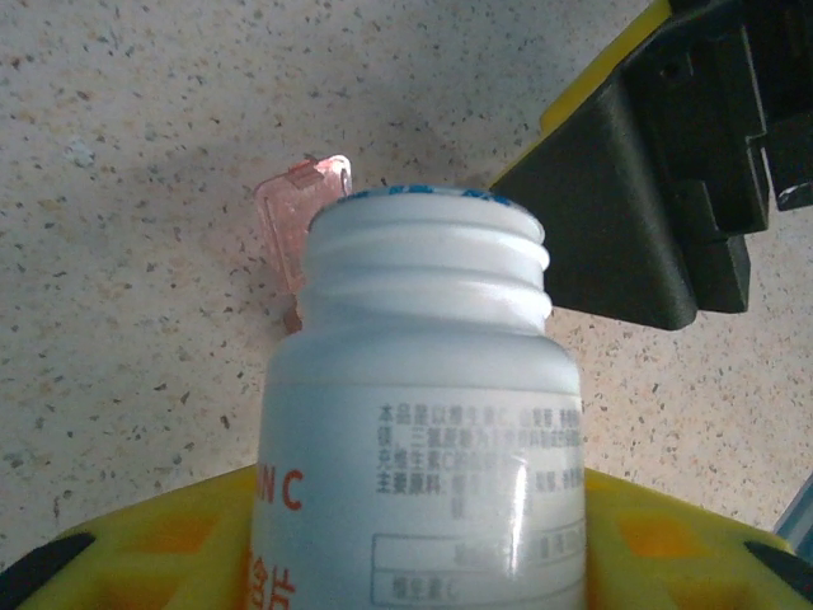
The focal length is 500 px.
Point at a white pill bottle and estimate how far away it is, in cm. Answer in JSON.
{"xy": [422, 467], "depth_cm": 5.5}
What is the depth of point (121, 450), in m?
0.143
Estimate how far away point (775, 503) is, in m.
0.248
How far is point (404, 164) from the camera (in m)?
0.197
